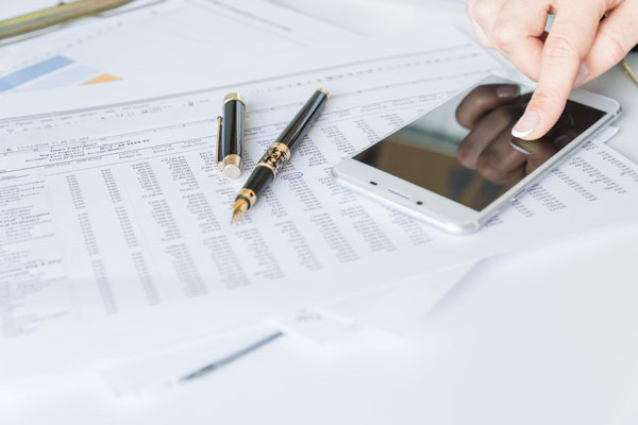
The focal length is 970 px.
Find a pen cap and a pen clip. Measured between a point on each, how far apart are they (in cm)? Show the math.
Pen cap: pixel (232, 136), depth ≈ 53.6 cm
Pen clip: pixel (219, 143), depth ≈ 53.6 cm
Difference across the image ≈ 0.8 cm
Depth difference = 53.6 - 53.6 = 0.0 cm
Distance = sqrt(difference across the image^2 + depth difference^2) = sqrt(0.8^2 + 0.0^2) = 0.8 cm
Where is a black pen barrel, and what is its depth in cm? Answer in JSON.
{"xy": [303, 119], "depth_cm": 55.5}
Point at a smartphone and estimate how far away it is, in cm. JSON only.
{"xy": [471, 154], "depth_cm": 52.4}
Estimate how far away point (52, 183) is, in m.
0.510
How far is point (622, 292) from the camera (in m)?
0.458
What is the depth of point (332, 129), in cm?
56.2
